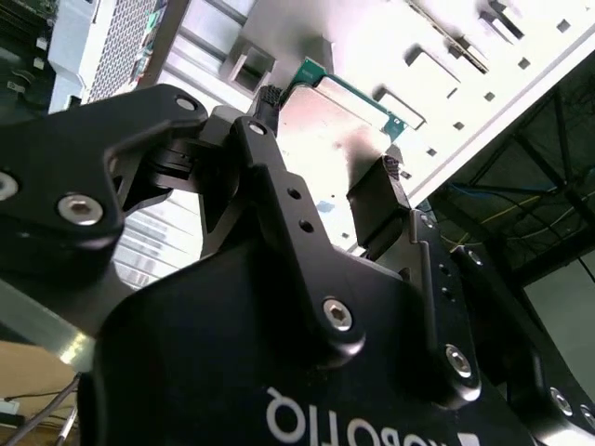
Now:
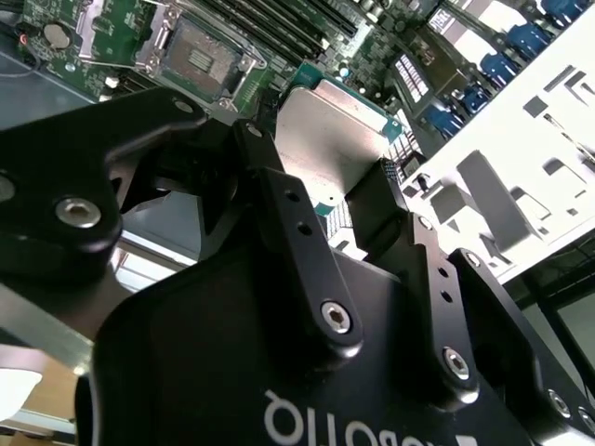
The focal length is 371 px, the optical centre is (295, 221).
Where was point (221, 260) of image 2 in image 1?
on the gripper
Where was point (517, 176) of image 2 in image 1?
[377, 69]
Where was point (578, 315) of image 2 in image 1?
[545, 292]
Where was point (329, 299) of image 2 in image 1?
on the gripper
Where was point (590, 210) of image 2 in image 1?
[478, 120]
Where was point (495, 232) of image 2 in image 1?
hidden
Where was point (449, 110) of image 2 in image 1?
out of view
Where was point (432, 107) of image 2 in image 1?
out of view
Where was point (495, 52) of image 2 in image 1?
out of view
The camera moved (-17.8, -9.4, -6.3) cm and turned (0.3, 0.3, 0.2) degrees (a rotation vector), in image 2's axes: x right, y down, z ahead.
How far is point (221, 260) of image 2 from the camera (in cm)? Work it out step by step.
In image 1: it moves with the camera, so can't triangulate
Depth ≈ 7.8 cm
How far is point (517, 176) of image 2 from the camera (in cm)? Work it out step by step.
In image 1: (377, 69)
Lens distortion: small
Without the rotation = (377, 69) rotated by (-0.3, -0.3, -0.2) degrees = (374, 71)
Parallax in x = 374 − 517 = -143 px
Pixels from centre = 374 − 295 = 79 px
Depth = (focal length × move right − pixels from centre × move ahead) ÷ parallax = (371 × (-17.8) − 79 × (-6.3)) ÷ (-143) = (-6603.8 − (-497.7)) ÷ (-143) = -6106.1 ÷ (-143) = 42.7 cm
